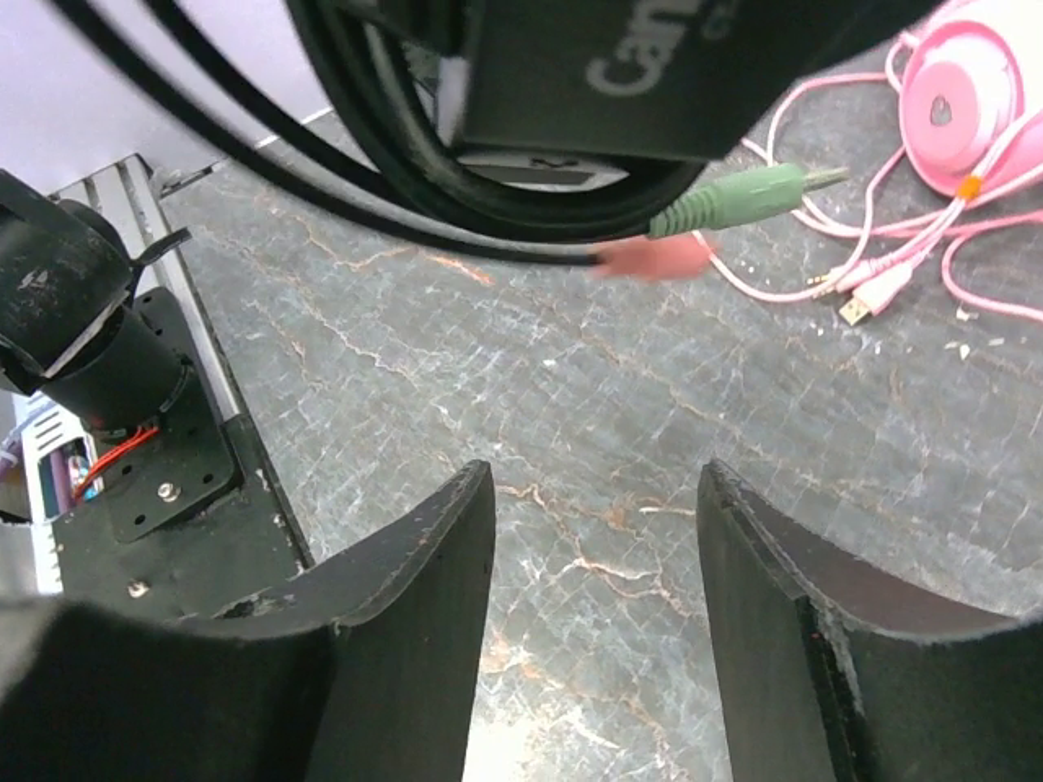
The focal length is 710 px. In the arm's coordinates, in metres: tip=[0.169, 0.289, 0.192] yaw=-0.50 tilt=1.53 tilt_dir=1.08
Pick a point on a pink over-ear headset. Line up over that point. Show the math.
Pink over-ear headset: at (1016, 57)
Going straight down, the gripper lands at: (595, 472)
Offset right in the image ≈ 0.195 m
Offset up in the image ≈ 0.261 m
Image right, in the arm's axes = (cos(yaw), sin(yaw)) = (cos(-0.50), sin(-0.50)) = (0.878, -0.479)
Image up, in the arm's axes = (-sin(yaw), cos(yaw)) = (0.479, 0.878)
Move = offset right × image right + offset up × image up = 0.195 × (0.878, -0.479) + 0.261 × (0.479, 0.878) = (0.296, 0.136) m
Goal = tip + move = (0.169, 0.289) + (0.296, 0.136) = (0.465, 0.425) m
Distance to move = √(0.296² + 0.136²) = 0.326 m
Lined up to begin with (within 0.02 m)? 0.326 ≥ 0.02, so no
